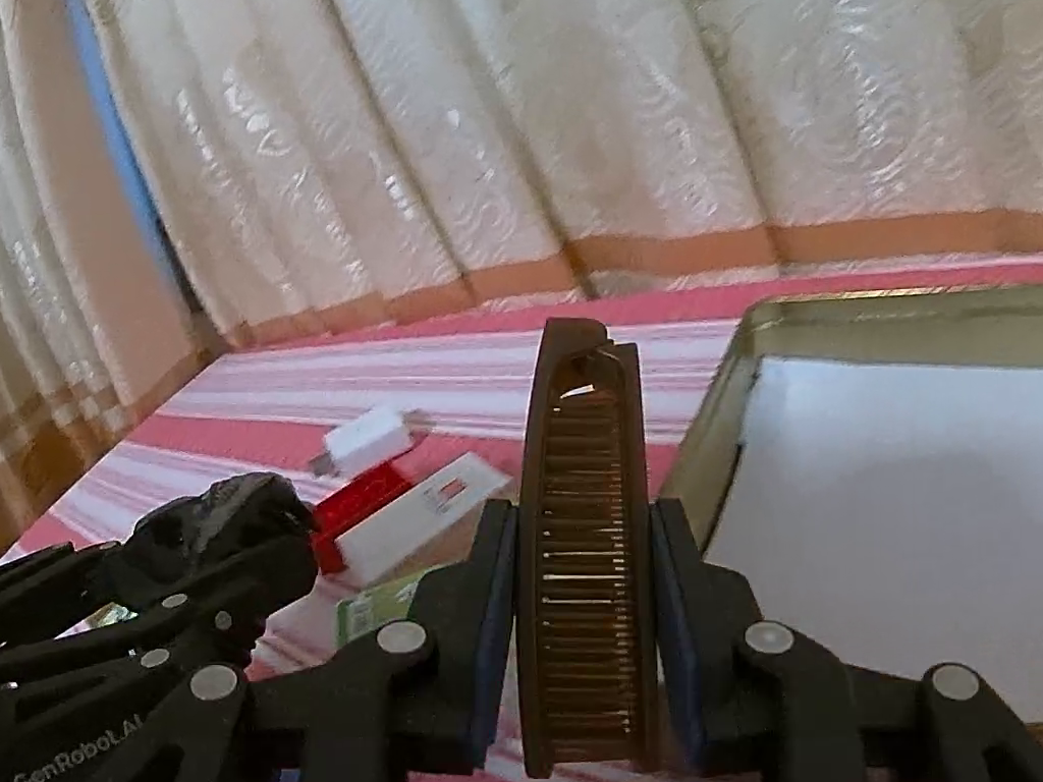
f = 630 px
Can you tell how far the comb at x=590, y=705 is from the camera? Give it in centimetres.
9.2 centimetres or so.
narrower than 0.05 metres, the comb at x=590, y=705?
Yep
